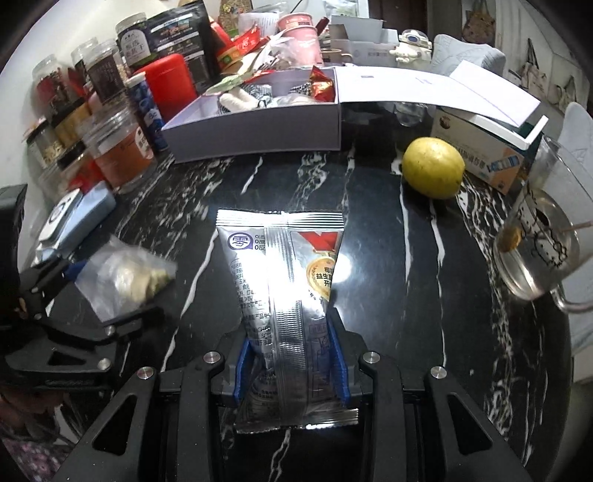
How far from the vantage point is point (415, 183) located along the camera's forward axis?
0.557 feet

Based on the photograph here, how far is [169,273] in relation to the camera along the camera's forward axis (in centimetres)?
17.2

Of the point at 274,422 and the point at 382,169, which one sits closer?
the point at 274,422

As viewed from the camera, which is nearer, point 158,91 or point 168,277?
point 168,277

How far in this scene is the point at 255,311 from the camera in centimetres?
8.9

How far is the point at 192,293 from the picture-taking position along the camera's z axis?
0.159 metres

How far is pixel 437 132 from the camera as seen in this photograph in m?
0.201

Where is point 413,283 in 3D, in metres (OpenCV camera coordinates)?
(0.084, 0.021, 0.142)

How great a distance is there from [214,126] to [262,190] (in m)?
0.107

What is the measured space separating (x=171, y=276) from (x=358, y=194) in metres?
0.177

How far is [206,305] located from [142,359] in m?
0.070

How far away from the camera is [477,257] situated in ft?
0.469

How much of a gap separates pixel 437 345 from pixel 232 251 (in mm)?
134

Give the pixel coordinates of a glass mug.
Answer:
(537,252)

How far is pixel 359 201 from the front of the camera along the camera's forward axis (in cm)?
18.9

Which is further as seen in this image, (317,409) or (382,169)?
(382,169)

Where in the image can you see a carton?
(493, 163)

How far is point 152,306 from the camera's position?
13.6 cm

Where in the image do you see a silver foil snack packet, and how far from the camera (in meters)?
(282,267), 0.096 meters

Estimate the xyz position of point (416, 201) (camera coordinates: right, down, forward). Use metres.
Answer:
(0.114, -0.047, 0.183)

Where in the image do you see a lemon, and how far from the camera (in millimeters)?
(433, 172), 149 millimeters
